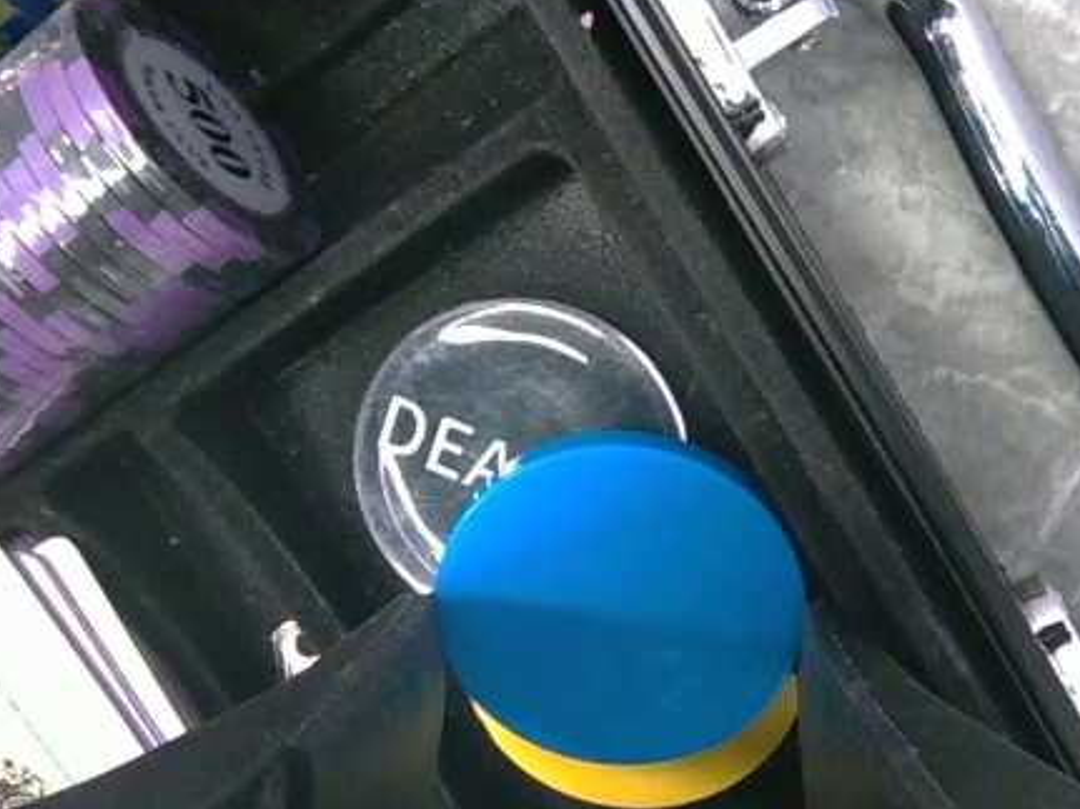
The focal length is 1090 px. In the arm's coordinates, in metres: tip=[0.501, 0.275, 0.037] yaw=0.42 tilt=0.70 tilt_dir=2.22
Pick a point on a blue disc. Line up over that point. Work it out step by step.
Blue disc: pixel (615, 579)
Where the gripper would land: (619, 622)
Gap right in the picture ≈ 0.001 m
Gap up in the picture ≈ 0.007 m
Picture right, in the arm's axes = (cos(yaw), sin(yaw)) = (cos(0.42), sin(0.42)) = (0.913, 0.408)
Picture up, in the arm's axes = (-sin(yaw), cos(yaw)) = (-0.408, 0.913)
Move = gap right × picture right + gap up × picture up = 0.001 × (0.913, 0.408) + 0.007 × (-0.408, 0.913) = (-0.002, 0.007) m
New position = tip + move = (0.501, 0.275) + (-0.002, 0.007) = (0.499, 0.282) m
Distance to move = √((-0.002)² + 0.007²) = 0.007 m
Lined up before moving (within 0.02 m)? 0.007 < 0.02, so yes
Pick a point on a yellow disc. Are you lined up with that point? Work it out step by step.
Yellow disc: pixel (652, 785)
Where the gripper would land: (619, 622)
Gap right in the picture ≈ 0.003 m
Gap up in the picture ≈ -0.028 m
Picture right, in the arm's axes = (cos(yaw), sin(yaw)) = (cos(0.42), sin(0.42)) = (0.913, 0.408)
Picture up, in the arm's axes = (-sin(yaw), cos(yaw)) = (-0.408, 0.913)
Move = gap right × picture right + gap up × picture up = 0.003 × (0.913, 0.408) + (-0.028) × (-0.408, 0.913) = (0.014, -0.024) m
New position = tip + move = (0.501, 0.275) + (0.014, -0.024) = (0.515, 0.251) m
Distance to move = √(0.014² + (-0.024)²) = 0.028 m
Lined up (within 0.02 m)? 0.028 ≥ 0.02, so no
